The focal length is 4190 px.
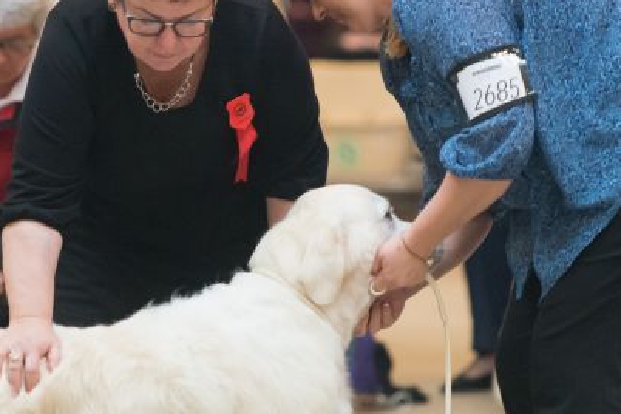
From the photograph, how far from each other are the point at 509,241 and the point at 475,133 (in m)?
0.87

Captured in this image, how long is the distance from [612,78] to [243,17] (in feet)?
3.02

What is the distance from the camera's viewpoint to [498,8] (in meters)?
6.85

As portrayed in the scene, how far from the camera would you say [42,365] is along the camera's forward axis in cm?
694

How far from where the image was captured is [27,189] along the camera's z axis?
7.52 m

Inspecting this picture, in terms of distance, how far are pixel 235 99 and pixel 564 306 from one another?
868 millimetres

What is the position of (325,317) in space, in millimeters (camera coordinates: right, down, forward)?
(25, 188, 7119)

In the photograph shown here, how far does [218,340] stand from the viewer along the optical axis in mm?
6993

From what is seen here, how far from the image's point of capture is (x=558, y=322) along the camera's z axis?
7198 millimetres

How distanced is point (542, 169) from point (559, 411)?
1.37 feet

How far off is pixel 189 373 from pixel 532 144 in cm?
68

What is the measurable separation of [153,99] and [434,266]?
663 millimetres

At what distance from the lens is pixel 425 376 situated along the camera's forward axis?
595 inches

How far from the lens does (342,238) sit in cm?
707

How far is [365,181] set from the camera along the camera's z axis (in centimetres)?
1997

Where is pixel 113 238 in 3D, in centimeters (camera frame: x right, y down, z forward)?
(-38, 6, 803)

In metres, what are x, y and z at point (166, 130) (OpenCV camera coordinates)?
(-0.27, -0.14, 7.76)

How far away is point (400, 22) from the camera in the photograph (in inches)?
270
